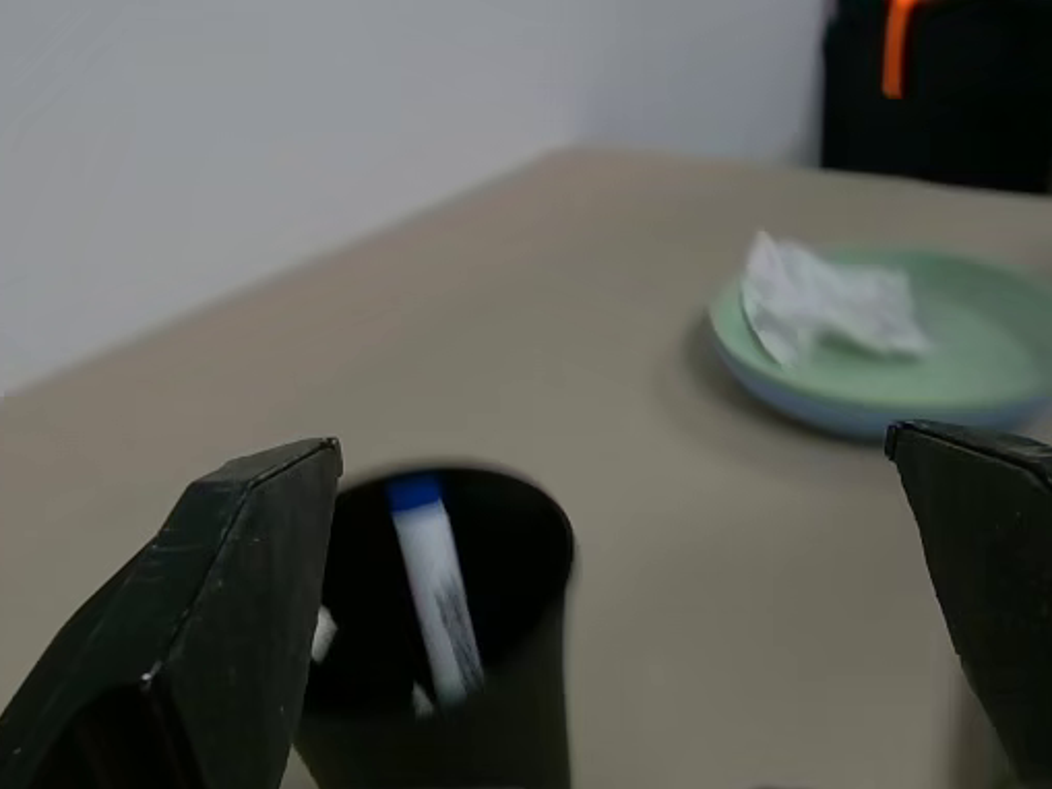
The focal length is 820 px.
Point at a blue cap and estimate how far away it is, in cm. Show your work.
Pixel: (414, 492)
Edge pixels: (390, 498), (438, 486)
Size in the image = sqrt((438 - 390)^2 + (498 - 486)^2) = 49 px
Real size: about 1.3 cm
Distance = focal length * real size / size in the image = 820 * 1.3 / 49 = 21.8 cm
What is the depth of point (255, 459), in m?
0.092
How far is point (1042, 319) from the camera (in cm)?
41.9
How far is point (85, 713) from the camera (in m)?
0.058
